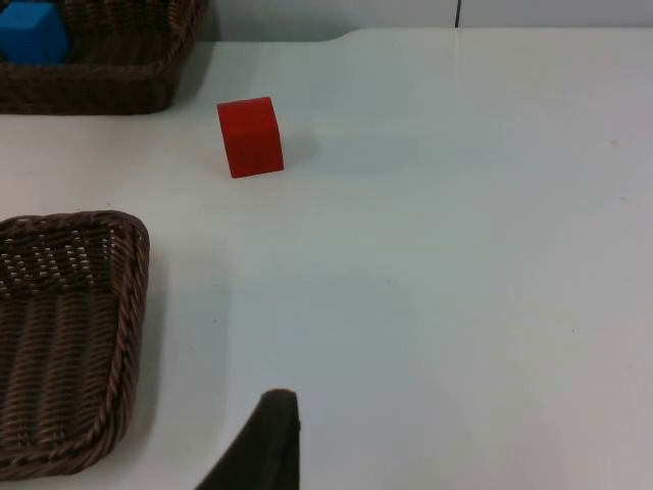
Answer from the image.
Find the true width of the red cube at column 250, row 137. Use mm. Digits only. 48
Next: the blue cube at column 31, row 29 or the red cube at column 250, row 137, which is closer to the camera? red cube
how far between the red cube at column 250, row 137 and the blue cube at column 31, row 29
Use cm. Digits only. 27.0
